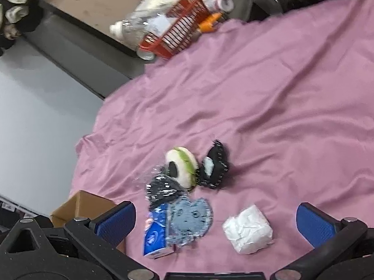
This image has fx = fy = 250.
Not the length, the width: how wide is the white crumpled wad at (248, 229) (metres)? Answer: It measures about 0.043 m.
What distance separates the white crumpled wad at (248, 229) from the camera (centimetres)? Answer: 23.1 cm, roughly.
